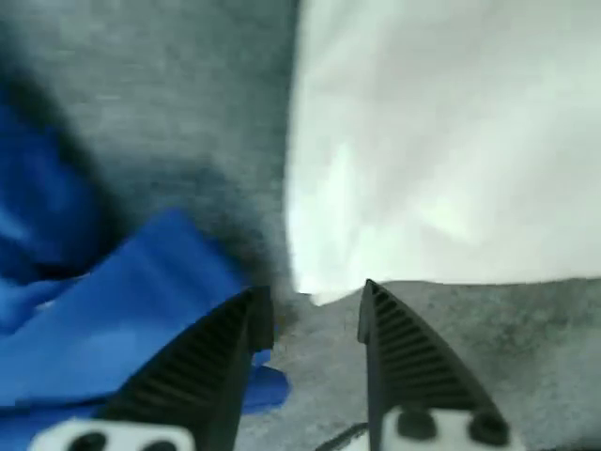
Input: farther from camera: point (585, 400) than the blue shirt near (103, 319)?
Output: Yes
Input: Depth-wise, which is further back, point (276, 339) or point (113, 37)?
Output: Point (276, 339)
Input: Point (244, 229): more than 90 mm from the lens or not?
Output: Yes
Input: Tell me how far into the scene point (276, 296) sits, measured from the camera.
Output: Approx. 175 mm
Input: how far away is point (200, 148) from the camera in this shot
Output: Approx. 133 mm
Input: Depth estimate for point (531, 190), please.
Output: Approx. 151 mm
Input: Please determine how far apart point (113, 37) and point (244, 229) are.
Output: Approx. 72 mm
